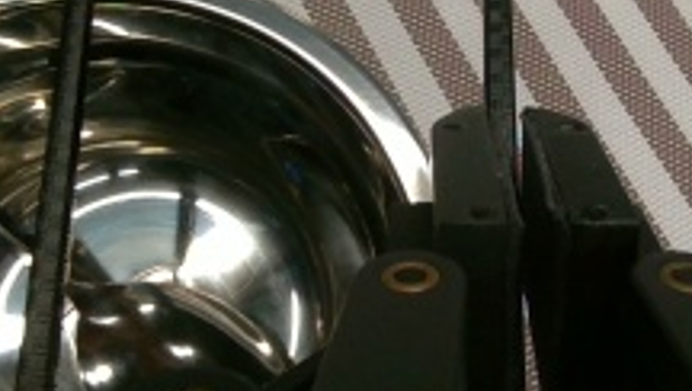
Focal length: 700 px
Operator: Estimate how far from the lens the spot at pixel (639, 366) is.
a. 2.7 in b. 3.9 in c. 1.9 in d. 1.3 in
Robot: a.
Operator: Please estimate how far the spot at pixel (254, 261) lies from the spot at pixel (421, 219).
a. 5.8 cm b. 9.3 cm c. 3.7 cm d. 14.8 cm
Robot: b.
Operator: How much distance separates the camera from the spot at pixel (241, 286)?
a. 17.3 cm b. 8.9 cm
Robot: a.
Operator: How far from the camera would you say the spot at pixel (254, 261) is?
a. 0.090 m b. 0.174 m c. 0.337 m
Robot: b.
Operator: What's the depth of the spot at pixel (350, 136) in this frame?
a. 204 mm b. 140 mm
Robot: b.
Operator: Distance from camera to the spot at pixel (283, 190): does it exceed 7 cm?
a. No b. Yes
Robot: b.
